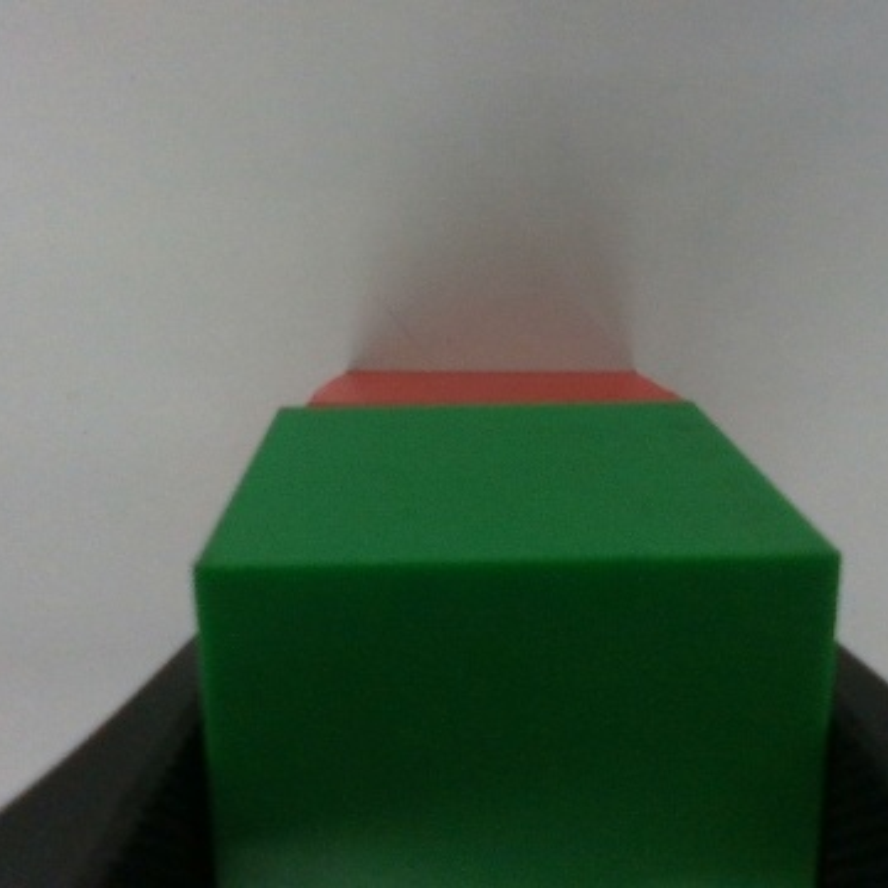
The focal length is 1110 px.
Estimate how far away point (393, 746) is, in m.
0.09
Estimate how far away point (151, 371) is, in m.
0.18
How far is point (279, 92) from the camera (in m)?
0.18
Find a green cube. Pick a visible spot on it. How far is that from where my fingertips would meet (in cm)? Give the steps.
Where the fingertips would meet: at (513, 750), depth ~ 11.9 cm
Green cube: at (511, 645), depth ~ 9.3 cm
Forward = object depth - fingertip depth = 9.3 - 11.9 = -2.6 cm
Right of the fingertips ~ -0.2 cm
Down from the fingertips ~ -1.6 cm
Straight-line distance = sqrt(forward**2 + right**2 + down**2) = sqrt((-2.6)**2 + (-0.2)**2 + (-1.6)**2) = 3.1 cm
